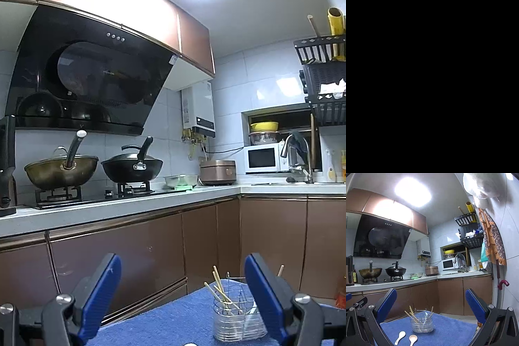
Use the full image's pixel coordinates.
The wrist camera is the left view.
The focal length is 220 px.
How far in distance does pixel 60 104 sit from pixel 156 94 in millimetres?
598

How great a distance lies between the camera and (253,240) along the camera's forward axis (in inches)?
49.92

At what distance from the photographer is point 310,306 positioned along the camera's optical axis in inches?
2.38

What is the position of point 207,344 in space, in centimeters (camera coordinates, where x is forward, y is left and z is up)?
(38.8, -8.0, -40.9)

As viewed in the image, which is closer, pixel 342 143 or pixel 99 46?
pixel 99 46

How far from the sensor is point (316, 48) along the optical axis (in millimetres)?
970

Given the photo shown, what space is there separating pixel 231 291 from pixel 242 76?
190.4cm

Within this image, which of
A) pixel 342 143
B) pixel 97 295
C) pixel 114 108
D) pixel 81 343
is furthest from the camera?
pixel 342 143

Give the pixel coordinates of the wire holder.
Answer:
(237, 319)

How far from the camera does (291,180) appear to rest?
1531mm

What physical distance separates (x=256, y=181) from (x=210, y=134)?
23.41 inches

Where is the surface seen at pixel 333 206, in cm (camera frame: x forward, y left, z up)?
(93.6, -88.8, -16.1)

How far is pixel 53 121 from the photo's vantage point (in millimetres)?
982

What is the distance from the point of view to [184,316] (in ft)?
1.70

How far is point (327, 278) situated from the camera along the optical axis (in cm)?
91.1

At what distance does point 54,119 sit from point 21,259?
0.80 metres

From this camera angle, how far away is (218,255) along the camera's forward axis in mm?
1117

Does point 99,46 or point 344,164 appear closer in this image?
point 99,46
